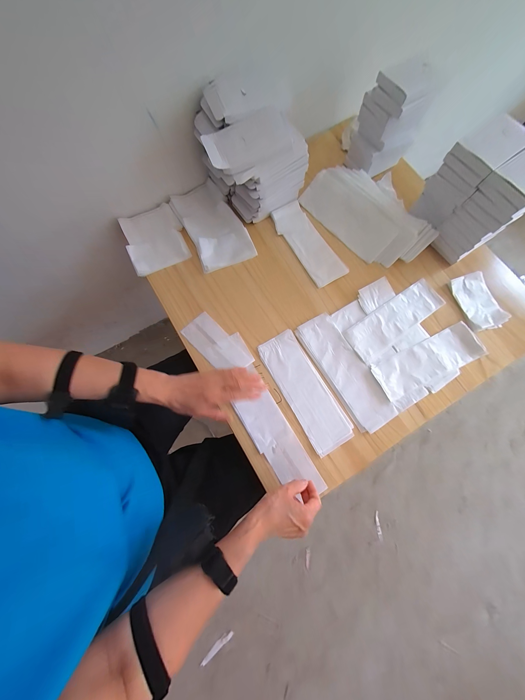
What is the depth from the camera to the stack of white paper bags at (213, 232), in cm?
56.6
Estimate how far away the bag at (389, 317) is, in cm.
53.3
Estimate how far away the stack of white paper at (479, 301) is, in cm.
54.0
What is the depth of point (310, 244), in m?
0.572
